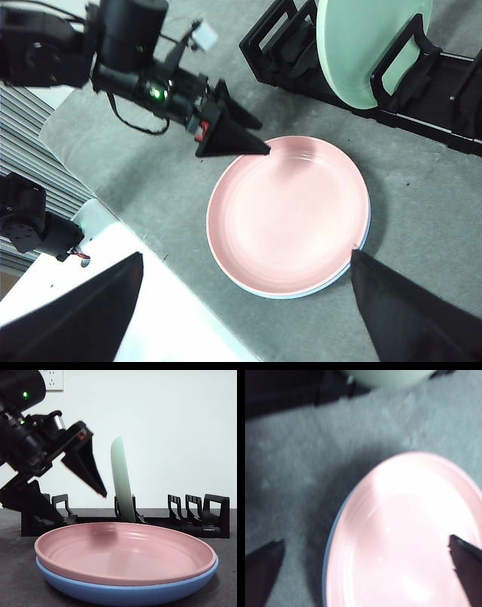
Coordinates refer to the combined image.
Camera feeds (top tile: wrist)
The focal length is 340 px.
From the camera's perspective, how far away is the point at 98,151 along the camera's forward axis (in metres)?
0.672

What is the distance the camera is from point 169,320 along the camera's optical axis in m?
0.439

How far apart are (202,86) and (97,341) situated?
30.4cm

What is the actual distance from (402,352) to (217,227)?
14.28 inches

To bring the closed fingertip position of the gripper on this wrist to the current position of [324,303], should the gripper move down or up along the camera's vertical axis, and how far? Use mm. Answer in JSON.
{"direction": "down", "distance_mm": 104}

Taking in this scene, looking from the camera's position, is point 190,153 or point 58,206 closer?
point 190,153

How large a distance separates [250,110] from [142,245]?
271 mm

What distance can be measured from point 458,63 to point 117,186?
0.544 meters

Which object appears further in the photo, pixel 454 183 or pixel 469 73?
pixel 454 183

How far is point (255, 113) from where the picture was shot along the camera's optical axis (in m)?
0.546

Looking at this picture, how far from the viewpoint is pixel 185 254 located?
0.475 meters

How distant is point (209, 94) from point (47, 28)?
0.157m

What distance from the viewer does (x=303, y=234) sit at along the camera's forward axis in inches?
16.06

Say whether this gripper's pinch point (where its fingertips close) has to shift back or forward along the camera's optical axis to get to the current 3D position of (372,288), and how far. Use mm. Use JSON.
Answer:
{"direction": "back", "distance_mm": 21}

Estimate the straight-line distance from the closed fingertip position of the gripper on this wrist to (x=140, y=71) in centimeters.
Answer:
27.6

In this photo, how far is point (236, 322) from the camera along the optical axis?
1.312ft

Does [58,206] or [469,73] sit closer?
[469,73]

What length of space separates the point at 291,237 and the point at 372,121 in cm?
18.9

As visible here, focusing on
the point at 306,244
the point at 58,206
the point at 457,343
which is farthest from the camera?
the point at 58,206

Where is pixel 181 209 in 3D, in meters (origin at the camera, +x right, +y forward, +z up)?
(-0.100, 0.517, -0.045)

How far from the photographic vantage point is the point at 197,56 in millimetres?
683

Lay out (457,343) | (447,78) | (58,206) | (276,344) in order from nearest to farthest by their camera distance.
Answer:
(457,343), (276,344), (447,78), (58,206)

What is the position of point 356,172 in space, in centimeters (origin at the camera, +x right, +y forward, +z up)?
(12.6, 39.3, 0.8)

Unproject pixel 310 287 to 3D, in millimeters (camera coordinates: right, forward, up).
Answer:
(66, 358, -113)

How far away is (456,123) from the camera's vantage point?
368 millimetres

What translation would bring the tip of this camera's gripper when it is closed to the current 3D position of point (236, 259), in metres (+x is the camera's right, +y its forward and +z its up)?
(-0.015, 0.298, -0.070)

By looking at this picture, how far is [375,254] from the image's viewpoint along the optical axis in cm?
37.2
